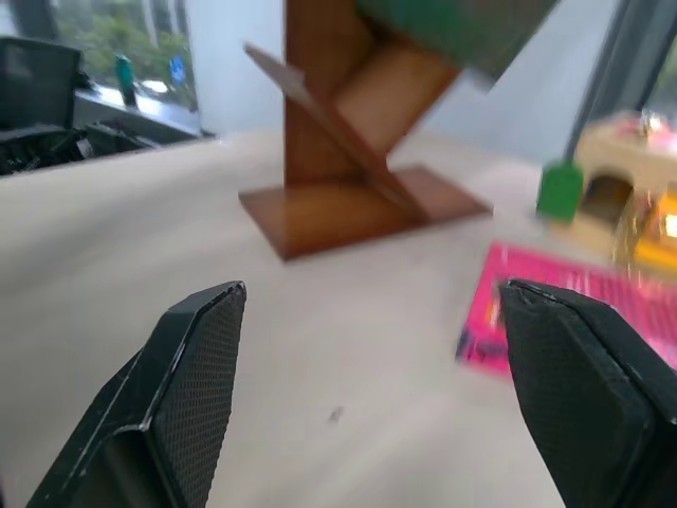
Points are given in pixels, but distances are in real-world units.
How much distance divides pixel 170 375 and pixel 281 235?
389 mm

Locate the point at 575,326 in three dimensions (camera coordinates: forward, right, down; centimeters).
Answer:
(7.2, 4.2, 1.2)

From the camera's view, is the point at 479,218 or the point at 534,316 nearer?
the point at 534,316

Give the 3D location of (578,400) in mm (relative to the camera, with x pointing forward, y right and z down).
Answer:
(68, 41, 24)

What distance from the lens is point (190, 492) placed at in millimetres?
67

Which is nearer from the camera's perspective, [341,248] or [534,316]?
[534,316]

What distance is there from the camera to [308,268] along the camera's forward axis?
42.5cm

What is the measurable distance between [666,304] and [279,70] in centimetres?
39.3

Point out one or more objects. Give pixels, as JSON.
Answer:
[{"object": "bookshelf", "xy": [348, 160]}]

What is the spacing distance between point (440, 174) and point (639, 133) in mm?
255

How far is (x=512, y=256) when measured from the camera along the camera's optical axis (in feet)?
1.326

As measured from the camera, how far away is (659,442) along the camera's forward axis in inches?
2.21

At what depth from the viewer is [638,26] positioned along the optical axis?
68.3 centimetres

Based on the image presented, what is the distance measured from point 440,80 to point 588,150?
17.6cm

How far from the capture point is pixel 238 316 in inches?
4.01

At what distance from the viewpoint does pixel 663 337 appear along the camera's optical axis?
31.9 centimetres

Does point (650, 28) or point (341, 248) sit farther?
point (650, 28)

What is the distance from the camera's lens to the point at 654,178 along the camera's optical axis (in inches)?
15.66
